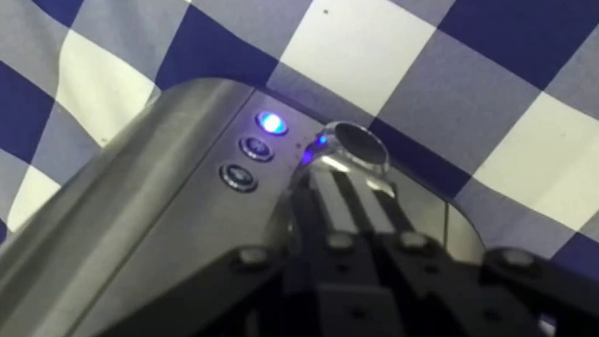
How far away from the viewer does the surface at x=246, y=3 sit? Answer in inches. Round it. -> 10 inches or so.
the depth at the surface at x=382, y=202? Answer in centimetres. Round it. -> Around 16 centimetres.
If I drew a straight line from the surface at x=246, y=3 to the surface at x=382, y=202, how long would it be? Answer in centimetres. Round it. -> Somewhere around 12 centimetres.
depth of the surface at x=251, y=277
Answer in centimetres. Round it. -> The depth is 11 centimetres.
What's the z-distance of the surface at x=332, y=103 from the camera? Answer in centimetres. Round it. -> The surface at x=332, y=103 sits about 26 centimetres away.
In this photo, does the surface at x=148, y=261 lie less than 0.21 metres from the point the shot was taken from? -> yes
